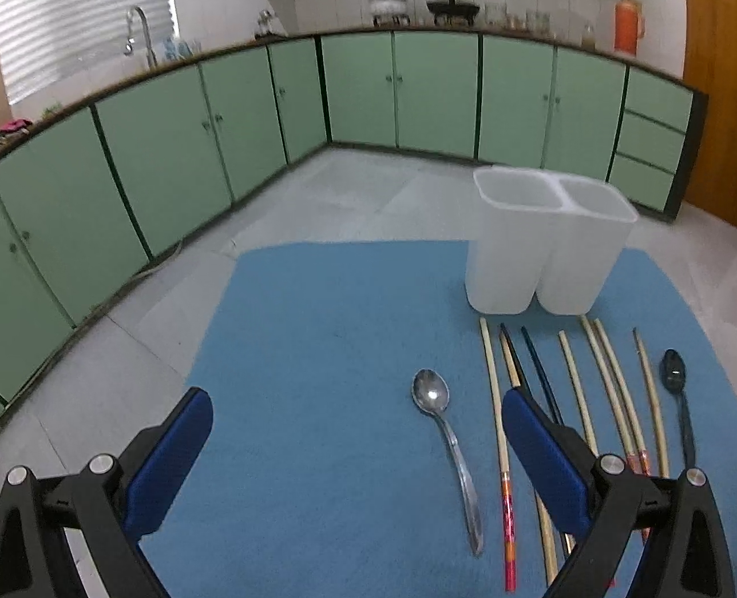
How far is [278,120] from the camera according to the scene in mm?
1614

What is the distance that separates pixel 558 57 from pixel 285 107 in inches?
54.95

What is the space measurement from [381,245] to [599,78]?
1.584 meters

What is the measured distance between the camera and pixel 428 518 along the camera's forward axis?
19.8cm

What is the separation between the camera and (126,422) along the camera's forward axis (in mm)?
782

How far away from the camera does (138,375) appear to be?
0.901m

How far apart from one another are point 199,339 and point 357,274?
815 millimetres

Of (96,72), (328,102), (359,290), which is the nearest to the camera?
(359,290)

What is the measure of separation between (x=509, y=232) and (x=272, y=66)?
5.618 feet

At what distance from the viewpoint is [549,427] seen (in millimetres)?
86

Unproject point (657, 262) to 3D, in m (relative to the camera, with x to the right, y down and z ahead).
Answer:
(1.257, -0.154, 1.145)

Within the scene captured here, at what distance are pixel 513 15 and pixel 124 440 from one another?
92.54 inches

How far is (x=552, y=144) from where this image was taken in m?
1.474

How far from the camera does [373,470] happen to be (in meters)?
0.227

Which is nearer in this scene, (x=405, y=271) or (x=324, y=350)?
(x=324, y=350)

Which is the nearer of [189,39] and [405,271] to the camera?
[405,271]

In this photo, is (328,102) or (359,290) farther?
(328,102)

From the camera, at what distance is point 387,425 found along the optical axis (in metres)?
0.252

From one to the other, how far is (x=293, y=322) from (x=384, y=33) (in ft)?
5.956

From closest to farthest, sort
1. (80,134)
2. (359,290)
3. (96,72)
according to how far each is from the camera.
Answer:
(359,290), (80,134), (96,72)

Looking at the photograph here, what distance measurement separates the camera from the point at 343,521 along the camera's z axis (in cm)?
20.0

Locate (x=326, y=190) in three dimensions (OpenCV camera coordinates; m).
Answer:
(-0.204, -0.533, 1.661)

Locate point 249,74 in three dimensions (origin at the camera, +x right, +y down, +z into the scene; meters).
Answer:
(-0.541, -1.035, 1.312)
